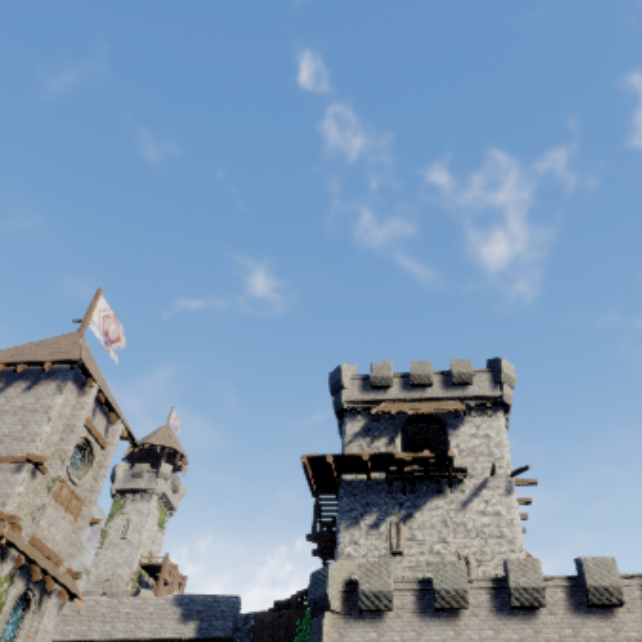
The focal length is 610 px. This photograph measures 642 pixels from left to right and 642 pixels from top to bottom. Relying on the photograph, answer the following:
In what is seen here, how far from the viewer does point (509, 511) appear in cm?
3144

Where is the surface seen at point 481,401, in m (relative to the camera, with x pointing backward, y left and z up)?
(-36.21, -10.06, -5.16)

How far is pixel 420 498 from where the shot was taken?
3287 cm

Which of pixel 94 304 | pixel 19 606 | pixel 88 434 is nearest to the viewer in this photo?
pixel 19 606

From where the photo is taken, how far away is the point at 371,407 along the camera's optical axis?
37.3m

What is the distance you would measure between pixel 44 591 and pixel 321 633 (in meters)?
13.0

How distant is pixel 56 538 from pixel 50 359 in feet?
27.7

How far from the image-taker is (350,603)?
24036 mm

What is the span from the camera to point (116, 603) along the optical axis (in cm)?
3918

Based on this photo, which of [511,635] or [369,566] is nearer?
[511,635]

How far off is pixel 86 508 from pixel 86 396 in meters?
5.48

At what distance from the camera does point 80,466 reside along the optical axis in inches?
1254

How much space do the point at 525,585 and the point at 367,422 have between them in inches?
616

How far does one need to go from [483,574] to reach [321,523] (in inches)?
430

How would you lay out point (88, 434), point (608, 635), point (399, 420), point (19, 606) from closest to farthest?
point (608, 635)
point (19, 606)
point (88, 434)
point (399, 420)

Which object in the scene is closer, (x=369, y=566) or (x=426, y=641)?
(x=426, y=641)

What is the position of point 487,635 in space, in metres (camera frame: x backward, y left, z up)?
(-22.25, -6.49, -12.21)

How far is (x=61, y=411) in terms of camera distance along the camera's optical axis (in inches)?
1196

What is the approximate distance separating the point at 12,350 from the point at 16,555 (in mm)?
12222

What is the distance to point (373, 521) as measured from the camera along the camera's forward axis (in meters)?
32.4

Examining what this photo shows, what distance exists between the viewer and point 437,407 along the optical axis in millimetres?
35908

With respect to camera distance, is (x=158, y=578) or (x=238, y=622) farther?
(x=158, y=578)

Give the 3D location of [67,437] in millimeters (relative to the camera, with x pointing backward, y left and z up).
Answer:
(-29974, 11646, -5699)
